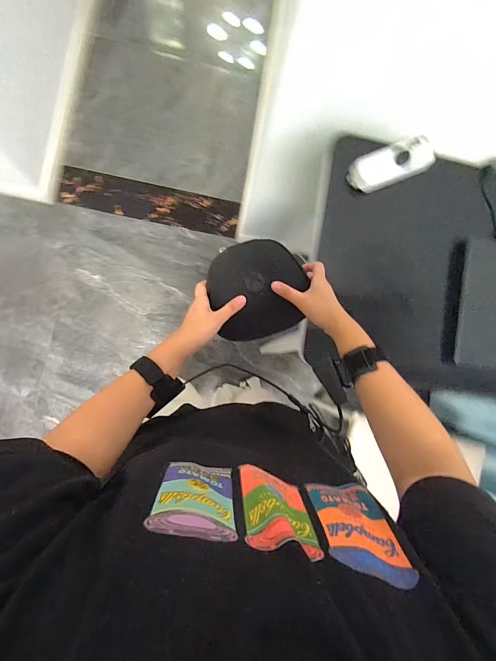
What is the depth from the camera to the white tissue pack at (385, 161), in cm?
63.1
